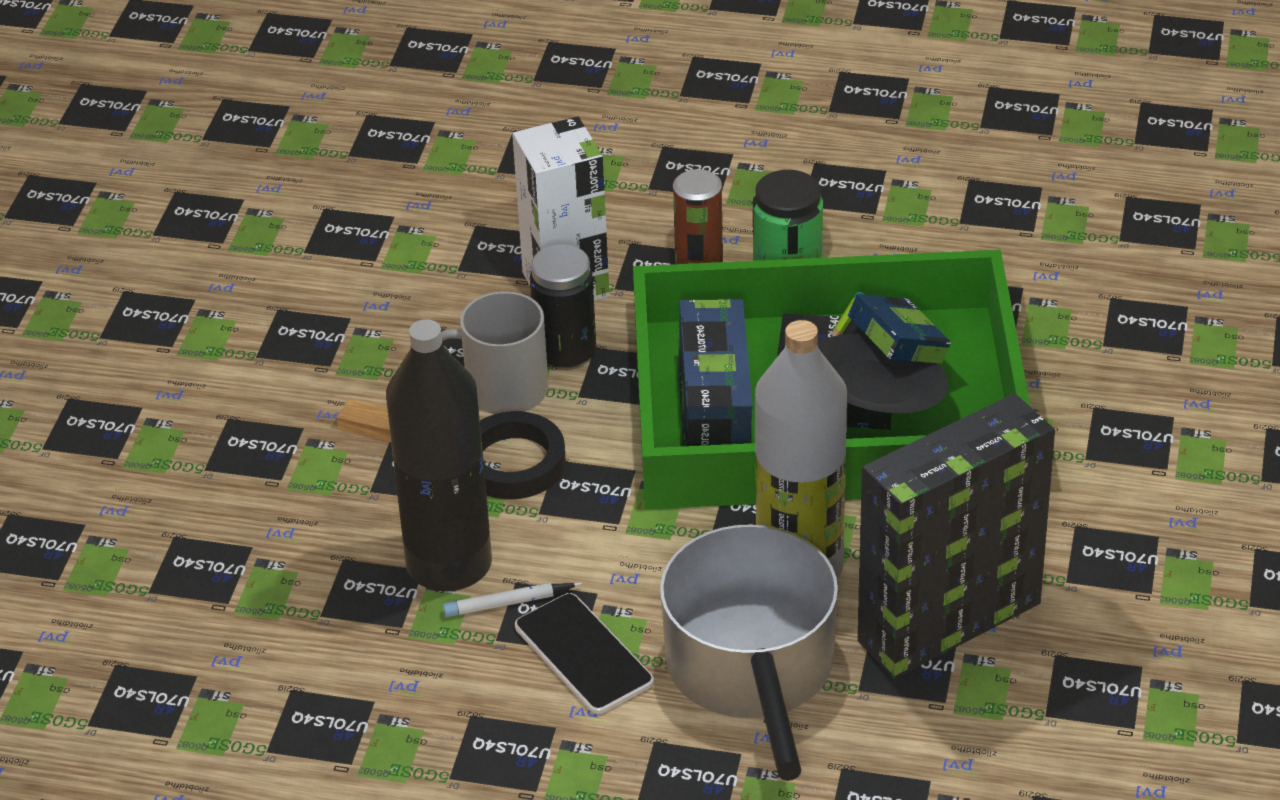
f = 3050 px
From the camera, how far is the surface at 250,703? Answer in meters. Somewhere near 2.97m.
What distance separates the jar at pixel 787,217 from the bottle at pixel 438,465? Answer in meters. 0.58m
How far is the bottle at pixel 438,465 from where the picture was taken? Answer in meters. Looks like 2.95m.
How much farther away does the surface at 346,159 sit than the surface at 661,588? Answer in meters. by 0.66m
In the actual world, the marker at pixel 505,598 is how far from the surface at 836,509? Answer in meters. They're about 0.34m apart.
